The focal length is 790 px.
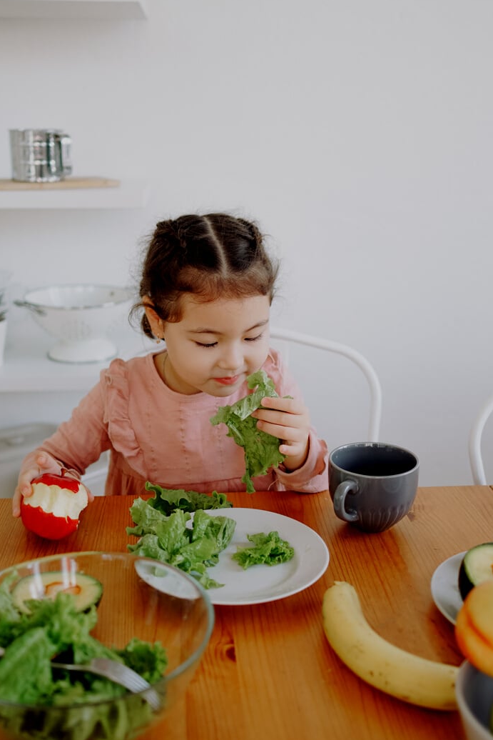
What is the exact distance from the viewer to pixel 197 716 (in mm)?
720

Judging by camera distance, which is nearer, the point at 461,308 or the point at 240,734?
the point at 240,734

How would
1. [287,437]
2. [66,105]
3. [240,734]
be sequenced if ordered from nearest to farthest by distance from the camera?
[240,734], [287,437], [66,105]

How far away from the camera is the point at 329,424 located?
257 centimetres

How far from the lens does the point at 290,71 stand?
228cm

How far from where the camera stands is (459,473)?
264 centimetres

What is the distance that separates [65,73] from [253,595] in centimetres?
180

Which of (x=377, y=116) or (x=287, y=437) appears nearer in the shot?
(x=287, y=437)

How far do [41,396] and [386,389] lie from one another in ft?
3.62

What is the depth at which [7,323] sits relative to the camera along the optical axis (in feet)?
8.02

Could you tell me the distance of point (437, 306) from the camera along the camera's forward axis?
249 centimetres

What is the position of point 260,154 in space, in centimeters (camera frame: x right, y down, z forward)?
(4, -64, 234)

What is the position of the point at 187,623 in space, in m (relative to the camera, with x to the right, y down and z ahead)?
(-0.06, 0.24, 0.75)

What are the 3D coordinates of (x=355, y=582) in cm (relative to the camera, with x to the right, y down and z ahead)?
(13, 25, 95)

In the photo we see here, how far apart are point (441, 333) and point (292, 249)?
55 centimetres

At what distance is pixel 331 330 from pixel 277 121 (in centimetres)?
65

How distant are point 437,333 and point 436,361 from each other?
0.29ft

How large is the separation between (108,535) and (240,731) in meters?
0.42

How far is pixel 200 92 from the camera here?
7.46ft

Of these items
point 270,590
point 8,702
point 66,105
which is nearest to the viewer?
point 8,702

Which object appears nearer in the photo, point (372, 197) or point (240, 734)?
point (240, 734)

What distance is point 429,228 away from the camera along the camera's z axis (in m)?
2.43

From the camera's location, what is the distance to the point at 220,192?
2.35m
